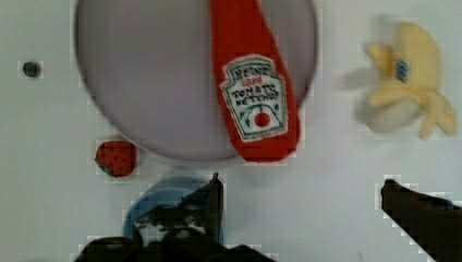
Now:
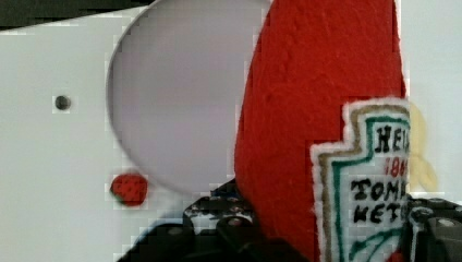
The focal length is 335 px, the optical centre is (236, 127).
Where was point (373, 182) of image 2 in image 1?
moved
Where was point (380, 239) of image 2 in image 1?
moved
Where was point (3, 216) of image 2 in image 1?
out of view
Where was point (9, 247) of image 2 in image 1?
out of view
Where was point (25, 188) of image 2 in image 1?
out of view
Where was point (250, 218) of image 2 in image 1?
on the gripper
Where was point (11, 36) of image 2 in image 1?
out of view
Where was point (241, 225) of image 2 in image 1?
on the gripper
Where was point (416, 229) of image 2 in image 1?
on the gripper
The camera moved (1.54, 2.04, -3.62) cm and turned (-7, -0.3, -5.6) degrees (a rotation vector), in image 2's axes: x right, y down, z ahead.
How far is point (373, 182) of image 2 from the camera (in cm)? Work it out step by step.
In image 1: it moved, so can't triangulate
Depth ~ 11.8 cm
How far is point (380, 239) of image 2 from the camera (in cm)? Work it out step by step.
In image 1: it moved, so can't triangulate
Depth ~ 12.3 cm
